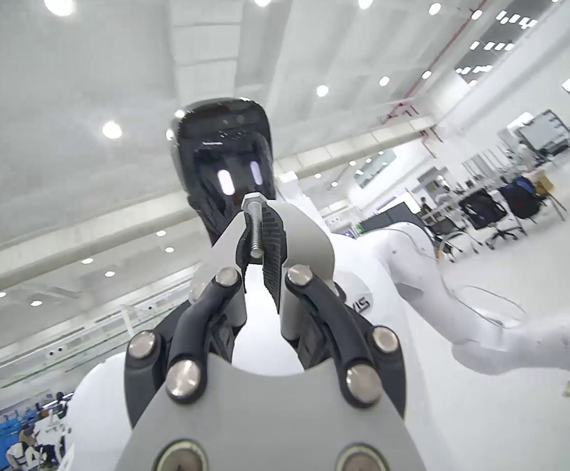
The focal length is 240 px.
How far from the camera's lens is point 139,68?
287.9 cm

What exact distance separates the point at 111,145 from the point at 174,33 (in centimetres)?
200.9

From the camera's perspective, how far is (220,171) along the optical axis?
1.131 ft

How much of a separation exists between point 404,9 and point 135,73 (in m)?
4.579

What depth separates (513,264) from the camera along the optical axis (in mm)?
2346

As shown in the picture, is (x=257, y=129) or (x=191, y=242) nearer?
(x=257, y=129)

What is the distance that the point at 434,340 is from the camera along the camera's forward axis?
2.249 m

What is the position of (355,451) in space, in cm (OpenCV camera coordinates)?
(1.4, 4.4, 5.0)

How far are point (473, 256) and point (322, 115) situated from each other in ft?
13.555

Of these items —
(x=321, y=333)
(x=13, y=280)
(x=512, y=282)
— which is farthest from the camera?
(x=13, y=280)

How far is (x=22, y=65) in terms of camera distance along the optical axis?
7.361 feet

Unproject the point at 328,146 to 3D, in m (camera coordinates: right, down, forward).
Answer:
(1.111, -2.379, 6.254)

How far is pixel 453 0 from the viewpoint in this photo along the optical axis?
12.814 feet

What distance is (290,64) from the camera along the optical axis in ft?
12.569

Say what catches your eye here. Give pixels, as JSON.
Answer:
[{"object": "threaded metal bolt", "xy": [254, 230]}]

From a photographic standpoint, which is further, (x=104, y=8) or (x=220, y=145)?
(x=104, y=8)

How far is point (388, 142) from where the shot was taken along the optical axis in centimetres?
659.9

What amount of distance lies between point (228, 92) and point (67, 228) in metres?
3.839
